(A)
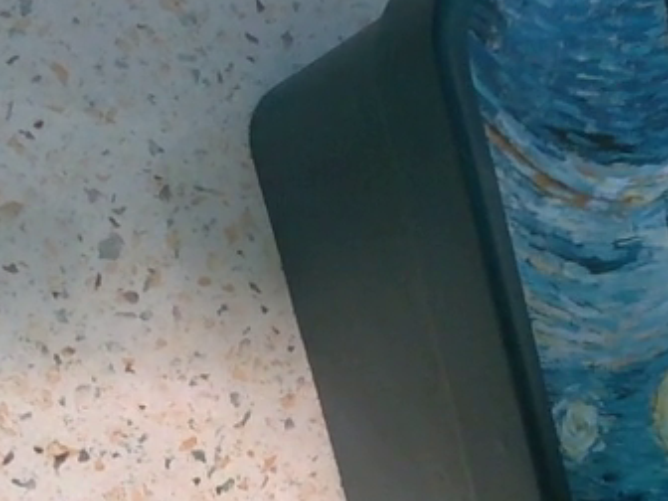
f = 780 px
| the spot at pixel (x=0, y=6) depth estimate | 133 mm |
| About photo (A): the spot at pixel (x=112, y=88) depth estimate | 141 mm |
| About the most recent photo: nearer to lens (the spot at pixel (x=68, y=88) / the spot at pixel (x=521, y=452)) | the spot at pixel (x=521, y=452) |
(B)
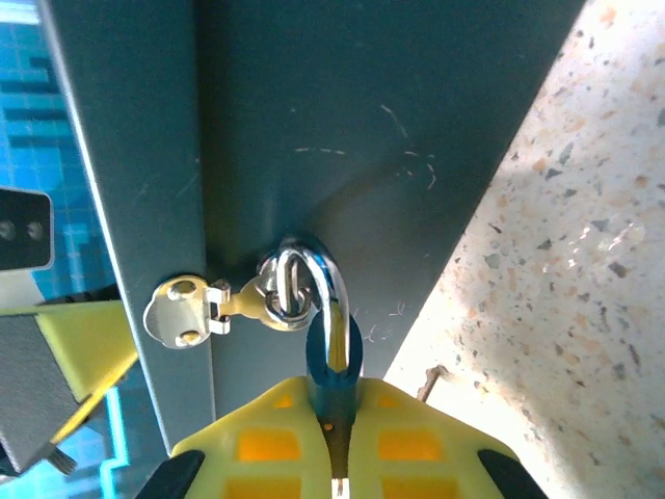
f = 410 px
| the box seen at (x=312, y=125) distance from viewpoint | 68 mm |
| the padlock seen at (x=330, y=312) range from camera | 72 mm |
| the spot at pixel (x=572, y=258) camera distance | 71 mm |
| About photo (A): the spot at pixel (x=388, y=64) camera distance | 94 mm |
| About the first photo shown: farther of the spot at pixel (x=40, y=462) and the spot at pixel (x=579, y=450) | the spot at pixel (x=40, y=462) |
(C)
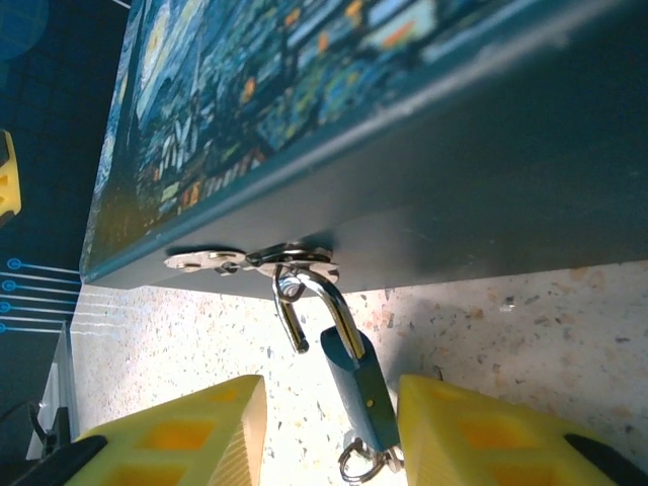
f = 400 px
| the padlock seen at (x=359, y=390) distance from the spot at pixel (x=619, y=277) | 59 mm |
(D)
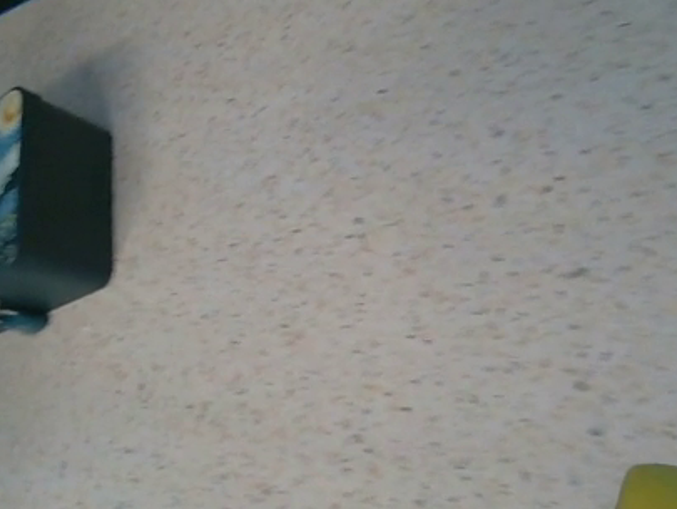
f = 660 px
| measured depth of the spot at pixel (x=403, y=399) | 296 mm |
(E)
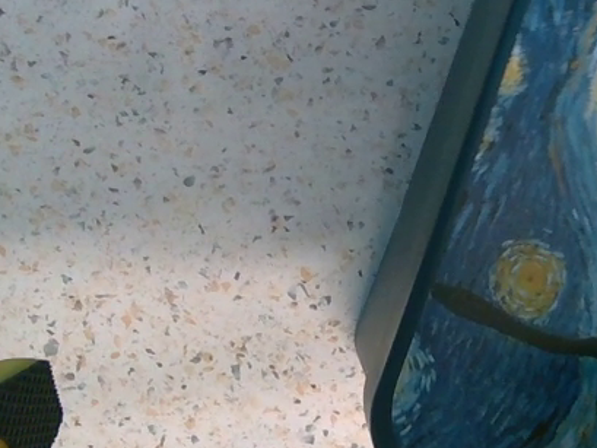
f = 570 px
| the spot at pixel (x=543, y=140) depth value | 92 mm |
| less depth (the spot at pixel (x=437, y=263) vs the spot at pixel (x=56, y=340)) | the spot at pixel (x=437, y=263) |
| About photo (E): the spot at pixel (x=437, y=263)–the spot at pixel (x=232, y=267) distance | 88 mm |
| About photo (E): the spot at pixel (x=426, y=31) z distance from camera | 170 mm |
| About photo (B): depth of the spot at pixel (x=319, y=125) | 68 mm |
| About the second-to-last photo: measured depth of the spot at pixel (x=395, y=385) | 300 mm |
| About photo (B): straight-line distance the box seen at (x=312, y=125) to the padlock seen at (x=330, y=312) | 32 mm |
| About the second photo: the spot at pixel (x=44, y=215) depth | 224 mm |
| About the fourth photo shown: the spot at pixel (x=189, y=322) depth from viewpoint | 380 mm |
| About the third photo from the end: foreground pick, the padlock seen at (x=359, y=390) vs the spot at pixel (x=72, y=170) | the padlock seen at (x=359, y=390) |
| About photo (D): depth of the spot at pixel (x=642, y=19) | 280 mm |
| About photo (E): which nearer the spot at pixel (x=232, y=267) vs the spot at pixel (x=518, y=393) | the spot at pixel (x=518, y=393) |
